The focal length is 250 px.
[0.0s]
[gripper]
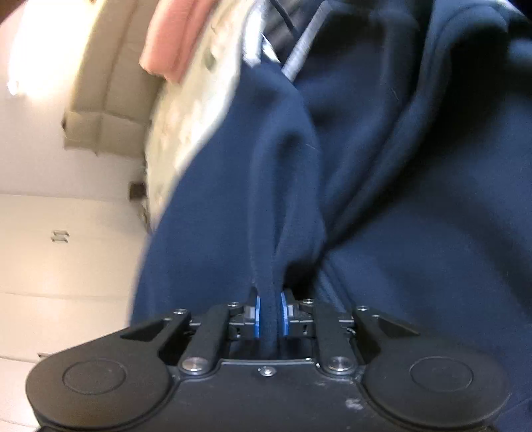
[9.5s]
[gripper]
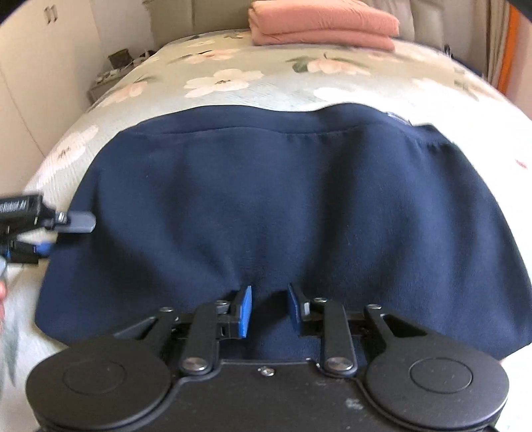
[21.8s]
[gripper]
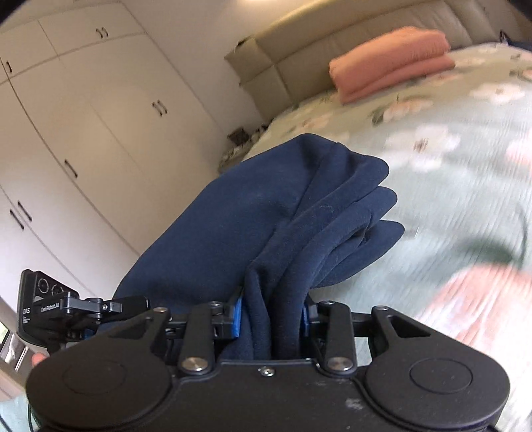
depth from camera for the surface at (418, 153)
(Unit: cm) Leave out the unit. 40.7
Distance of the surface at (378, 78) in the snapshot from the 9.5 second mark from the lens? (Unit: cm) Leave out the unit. 50.2
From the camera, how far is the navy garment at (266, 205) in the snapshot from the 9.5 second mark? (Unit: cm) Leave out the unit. 18.4
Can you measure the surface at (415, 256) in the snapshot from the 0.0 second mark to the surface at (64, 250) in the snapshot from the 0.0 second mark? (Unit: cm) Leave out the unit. 180.4
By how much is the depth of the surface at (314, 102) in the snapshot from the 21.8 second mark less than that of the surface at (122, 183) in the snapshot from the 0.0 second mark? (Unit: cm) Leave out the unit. 35.9
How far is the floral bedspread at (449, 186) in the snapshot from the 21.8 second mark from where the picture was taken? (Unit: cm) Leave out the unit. 30.1
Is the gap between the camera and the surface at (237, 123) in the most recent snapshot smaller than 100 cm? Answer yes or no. no
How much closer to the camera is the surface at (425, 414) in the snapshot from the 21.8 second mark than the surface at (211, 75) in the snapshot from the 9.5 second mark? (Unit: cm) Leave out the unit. 51.1
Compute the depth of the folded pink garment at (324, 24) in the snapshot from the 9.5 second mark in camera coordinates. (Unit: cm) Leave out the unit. 68.5
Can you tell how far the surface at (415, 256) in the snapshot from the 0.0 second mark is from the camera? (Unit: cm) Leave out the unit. 11.6
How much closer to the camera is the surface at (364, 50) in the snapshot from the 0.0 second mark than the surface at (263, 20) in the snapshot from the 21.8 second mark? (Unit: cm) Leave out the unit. 115.1
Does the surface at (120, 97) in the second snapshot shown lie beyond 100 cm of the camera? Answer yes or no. no
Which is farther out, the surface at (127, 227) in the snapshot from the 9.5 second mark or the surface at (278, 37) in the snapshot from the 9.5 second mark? surface at (278, 37) in the snapshot from the 9.5 second mark
